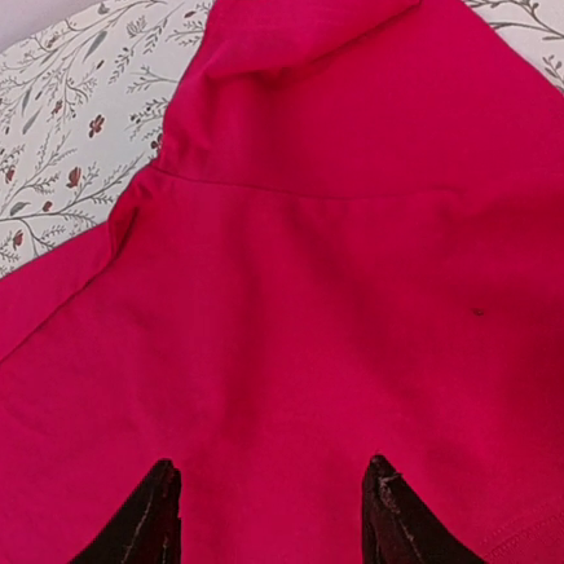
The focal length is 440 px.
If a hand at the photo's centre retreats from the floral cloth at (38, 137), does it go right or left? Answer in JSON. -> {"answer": "right"}
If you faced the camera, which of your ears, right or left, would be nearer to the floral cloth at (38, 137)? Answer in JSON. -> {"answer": "right"}
